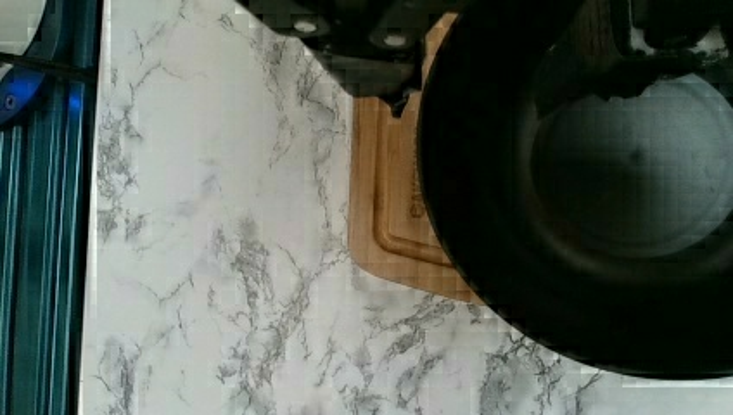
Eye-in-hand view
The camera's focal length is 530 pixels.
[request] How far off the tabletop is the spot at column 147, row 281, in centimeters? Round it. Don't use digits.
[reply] zero centimetres
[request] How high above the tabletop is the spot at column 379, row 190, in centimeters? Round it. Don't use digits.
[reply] two centimetres
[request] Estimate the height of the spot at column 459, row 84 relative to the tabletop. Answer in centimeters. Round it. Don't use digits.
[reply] seven centimetres
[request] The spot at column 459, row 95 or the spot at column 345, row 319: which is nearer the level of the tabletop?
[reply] the spot at column 345, row 319
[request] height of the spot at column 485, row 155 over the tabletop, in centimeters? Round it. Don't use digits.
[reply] four centimetres
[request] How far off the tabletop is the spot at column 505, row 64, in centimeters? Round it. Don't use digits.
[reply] five centimetres
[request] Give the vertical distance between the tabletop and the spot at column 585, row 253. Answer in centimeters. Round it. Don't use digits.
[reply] two centimetres
